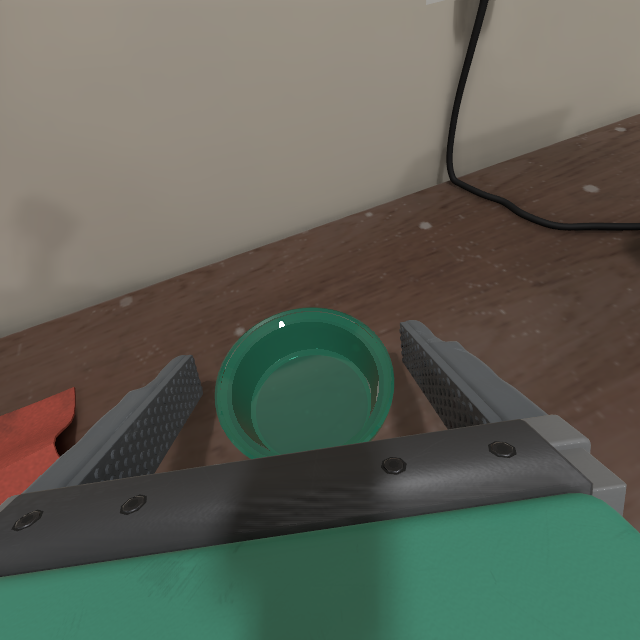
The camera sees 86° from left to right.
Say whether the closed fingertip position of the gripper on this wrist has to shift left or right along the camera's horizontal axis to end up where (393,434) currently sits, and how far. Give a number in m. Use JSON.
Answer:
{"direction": "right", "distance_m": 0.054}

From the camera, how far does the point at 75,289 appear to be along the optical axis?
298mm

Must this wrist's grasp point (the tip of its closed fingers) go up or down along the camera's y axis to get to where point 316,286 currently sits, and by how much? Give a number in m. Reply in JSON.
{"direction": "up", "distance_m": 0.049}

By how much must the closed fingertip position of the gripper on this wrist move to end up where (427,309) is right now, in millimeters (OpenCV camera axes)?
(92, -29, 70)

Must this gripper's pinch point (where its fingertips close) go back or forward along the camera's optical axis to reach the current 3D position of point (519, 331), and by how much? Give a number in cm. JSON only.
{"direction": "forward", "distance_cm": 5.0}

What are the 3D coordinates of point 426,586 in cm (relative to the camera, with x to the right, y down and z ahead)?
(1.3, 3.4, 4.3)

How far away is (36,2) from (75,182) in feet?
0.318

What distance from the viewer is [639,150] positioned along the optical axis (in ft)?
1.149

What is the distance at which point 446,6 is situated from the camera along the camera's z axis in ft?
0.834

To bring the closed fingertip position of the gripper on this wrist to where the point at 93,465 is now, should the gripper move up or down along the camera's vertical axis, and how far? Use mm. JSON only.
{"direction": "down", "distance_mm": 21}

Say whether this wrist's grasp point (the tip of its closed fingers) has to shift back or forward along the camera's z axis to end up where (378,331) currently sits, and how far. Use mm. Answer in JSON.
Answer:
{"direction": "forward", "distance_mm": 62}

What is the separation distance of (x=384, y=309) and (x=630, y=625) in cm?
22.7

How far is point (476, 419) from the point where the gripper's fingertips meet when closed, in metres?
0.104

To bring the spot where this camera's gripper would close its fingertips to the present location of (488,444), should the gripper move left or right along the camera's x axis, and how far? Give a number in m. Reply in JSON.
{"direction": "right", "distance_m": 0.044}

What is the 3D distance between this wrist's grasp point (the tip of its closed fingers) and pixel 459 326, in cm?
12.5

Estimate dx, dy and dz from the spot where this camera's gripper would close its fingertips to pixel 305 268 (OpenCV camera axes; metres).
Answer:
(-0.001, -0.066, 0.111)

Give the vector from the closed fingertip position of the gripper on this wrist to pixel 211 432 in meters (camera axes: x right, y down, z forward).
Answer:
(-0.057, 0.050, 0.029)

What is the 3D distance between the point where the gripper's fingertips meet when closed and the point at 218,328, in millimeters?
106

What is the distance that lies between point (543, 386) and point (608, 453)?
0.044 m

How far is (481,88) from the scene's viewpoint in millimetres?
314
